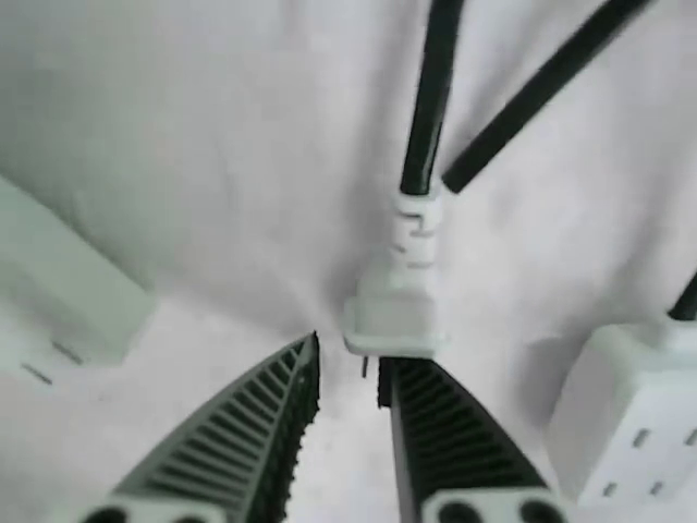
> I'm trying to tell which is farther from the camera, pixel (469, 303) or pixel (29, 76).
A. pixel (29, 76) B. pixel (469, 303)
B.
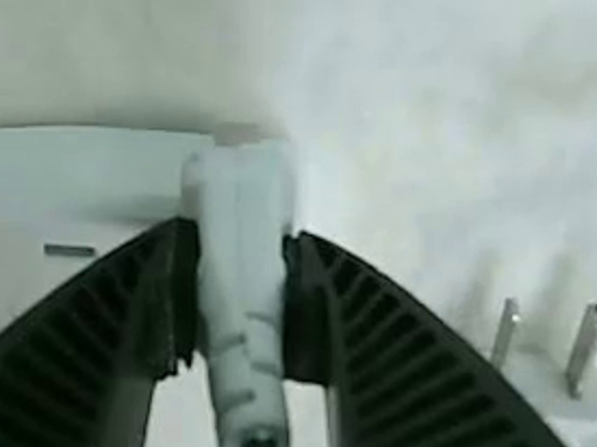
> I'm trying to tell which is farther from the camera, pixel (420, 437) or the white block at (42, 224).
A. pixel (420, 437) B. the white block at (42, 224)
B.
